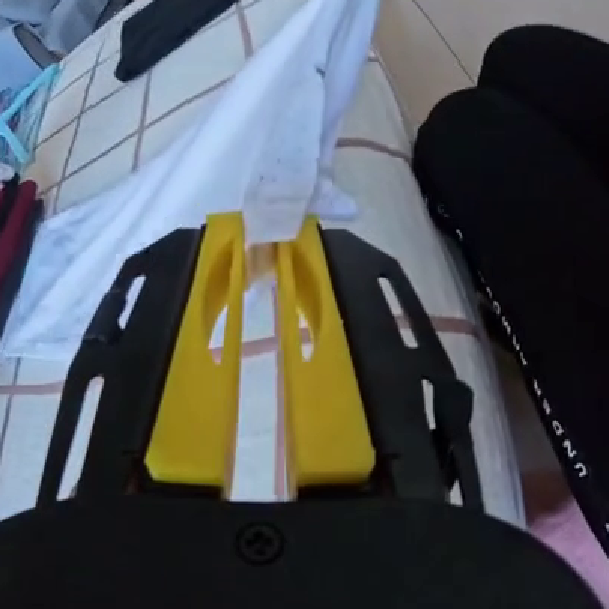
What's the range from the camera to pixel (307,483)? Answer: About 6.9 cm from the camera.
At what distance from the camera does pixel (406,516) appear? Answer: About 5.8 cm.
How far does the camera sit from pixel (478,250)? Answer: About 38.6 cm from the camera.
